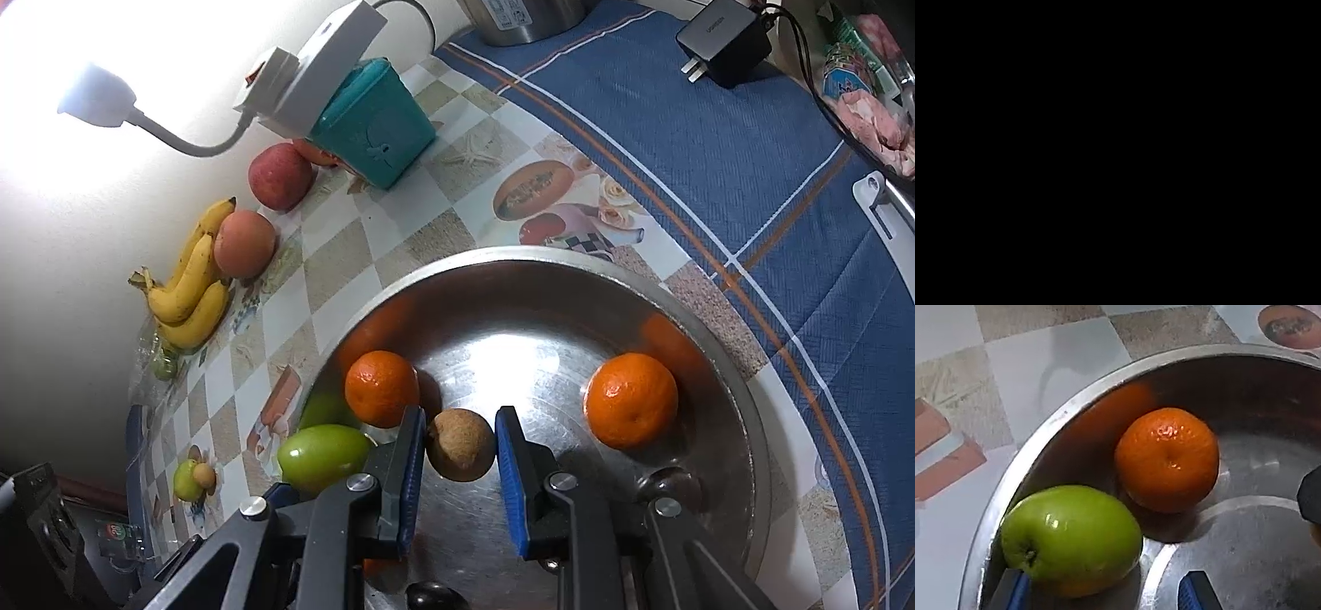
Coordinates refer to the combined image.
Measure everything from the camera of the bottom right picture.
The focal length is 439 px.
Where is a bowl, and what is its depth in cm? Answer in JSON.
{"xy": [1235, 352], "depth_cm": 18.6}
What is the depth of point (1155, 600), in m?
0.17
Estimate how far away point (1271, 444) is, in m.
0.20
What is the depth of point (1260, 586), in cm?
17.1
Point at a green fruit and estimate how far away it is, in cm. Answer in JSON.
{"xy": [1070, 534], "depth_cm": 12.6}
